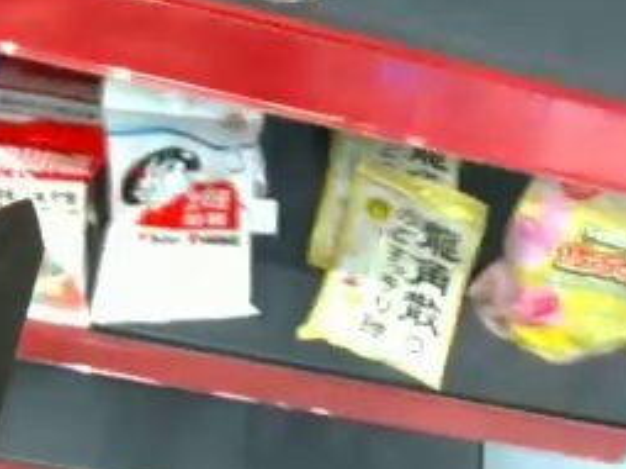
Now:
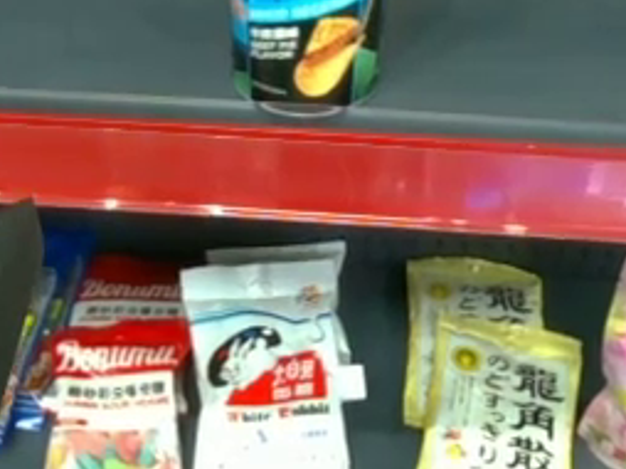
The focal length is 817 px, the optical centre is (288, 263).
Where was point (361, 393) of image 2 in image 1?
[271, 229]
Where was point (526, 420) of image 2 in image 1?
[423, 277]
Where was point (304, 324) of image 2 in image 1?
[224, 151]
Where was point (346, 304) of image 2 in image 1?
[269, 134]
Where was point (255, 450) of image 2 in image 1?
[161, 272]
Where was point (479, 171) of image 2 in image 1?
[443, 90]
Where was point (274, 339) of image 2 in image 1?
[193, 163]
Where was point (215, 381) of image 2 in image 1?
[128, 198]
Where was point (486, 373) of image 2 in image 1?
[394, 226]
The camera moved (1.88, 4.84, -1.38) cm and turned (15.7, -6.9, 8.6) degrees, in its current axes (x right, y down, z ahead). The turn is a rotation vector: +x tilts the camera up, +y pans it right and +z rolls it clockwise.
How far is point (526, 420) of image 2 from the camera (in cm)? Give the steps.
Same point in image 1: (423, 277)
Lens distortion: small
With the camera's turn undone = (423, 277) rotated by (-15.7, 6.9, -8.6) degrees = (553, 481)
Parallax in y = 481 - 420 = 61 px
Pixels from centre = 481 - 263 = 218 px
Depth = (focal length * move down - pixels from centre * move ahead) / parallax = (817 * 4.84 - 218 * (-1.38)) / 61 = (3954.28 - (-300.84)) / 61 = 4255.12 / 61 = 69.8 cm
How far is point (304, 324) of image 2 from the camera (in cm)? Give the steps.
Same point in image 1: (224, 151)
Lens distortion: small
With the camera's turn undone = (224, 151) rotated by (-15.7, 6.9, -8.6) degrees = (324, 379)
Parallax in y = 379 - 324 = 55 px
Pixels from centre = 379 - 263 = 116 px
Depth = (focal length * move down - pixels from centre * move ahead) / parallax = (817 * 4.84 - 116 * (-1.38)) / 55 = (3954.28 - (-160.08)) / 55 = 4114.36 / 55 = 74.8 cm
